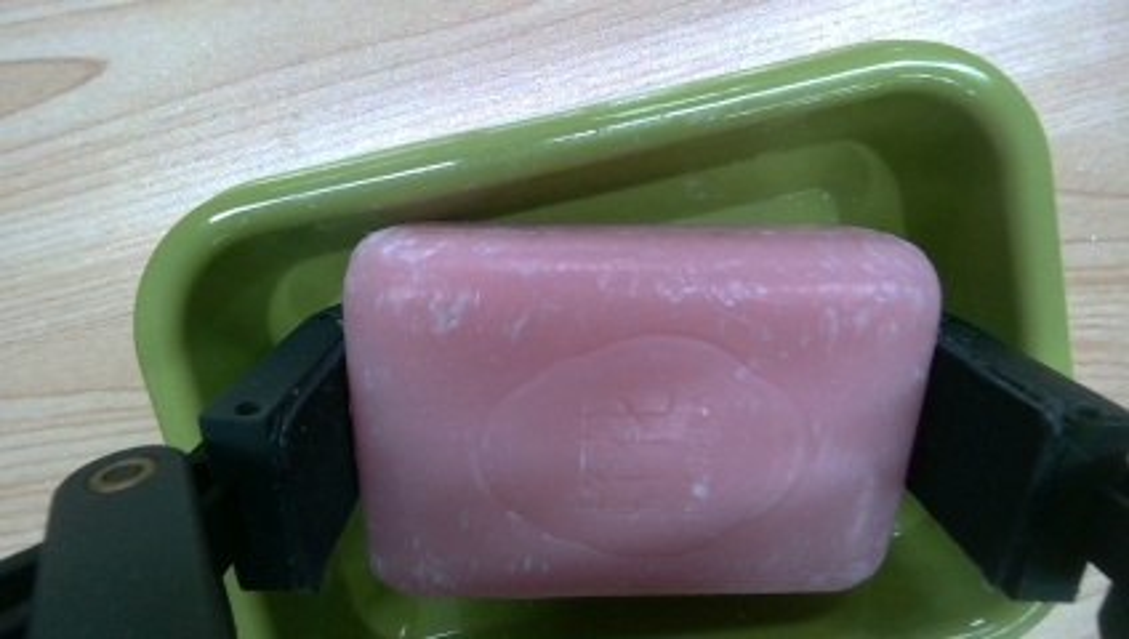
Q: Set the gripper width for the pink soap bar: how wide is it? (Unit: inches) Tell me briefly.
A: Roughly 1.9 inches.
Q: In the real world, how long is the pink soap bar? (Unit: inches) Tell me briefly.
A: I'd say 2.8 inches.
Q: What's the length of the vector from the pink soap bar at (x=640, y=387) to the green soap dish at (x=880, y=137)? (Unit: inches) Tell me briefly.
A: About 2.3 inches apart.
